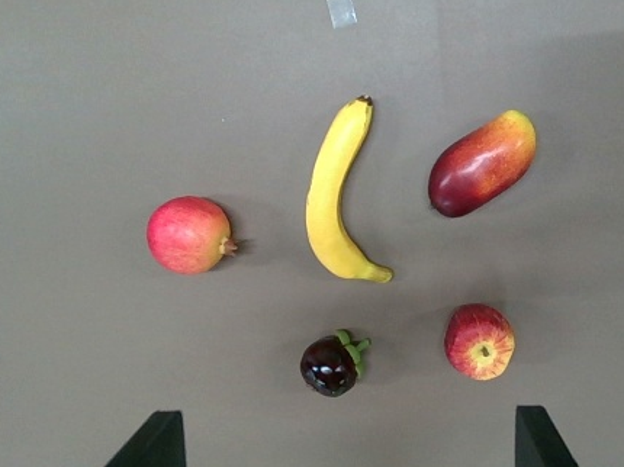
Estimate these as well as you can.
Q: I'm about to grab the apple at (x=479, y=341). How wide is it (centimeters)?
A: 6.7
